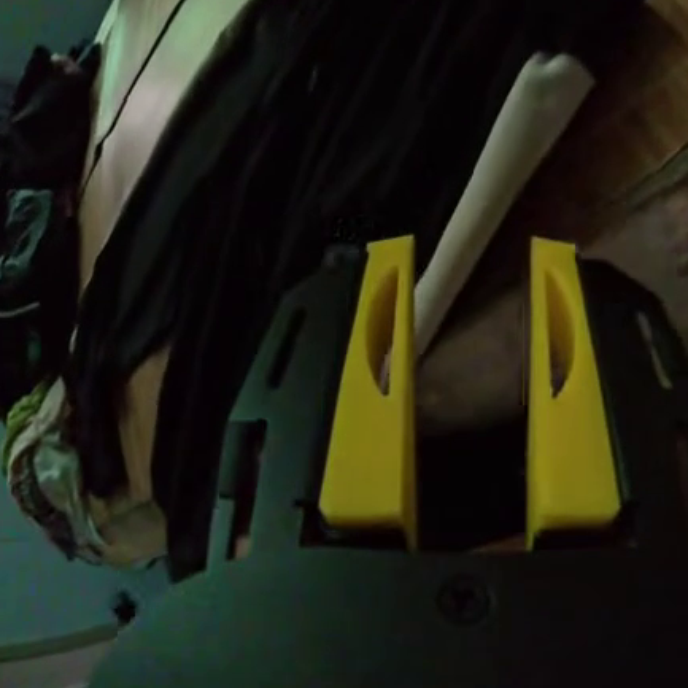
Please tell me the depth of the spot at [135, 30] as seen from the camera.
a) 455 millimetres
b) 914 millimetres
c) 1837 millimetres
b
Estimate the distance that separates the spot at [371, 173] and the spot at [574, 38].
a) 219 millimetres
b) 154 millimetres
b
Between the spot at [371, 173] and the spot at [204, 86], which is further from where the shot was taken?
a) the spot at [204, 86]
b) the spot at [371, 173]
a
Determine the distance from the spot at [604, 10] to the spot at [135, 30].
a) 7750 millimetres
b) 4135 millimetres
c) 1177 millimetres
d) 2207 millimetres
c
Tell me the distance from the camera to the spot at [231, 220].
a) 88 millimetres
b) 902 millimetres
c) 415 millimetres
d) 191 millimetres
c
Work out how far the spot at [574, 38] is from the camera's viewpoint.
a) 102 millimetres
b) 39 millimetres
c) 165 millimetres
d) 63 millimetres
c
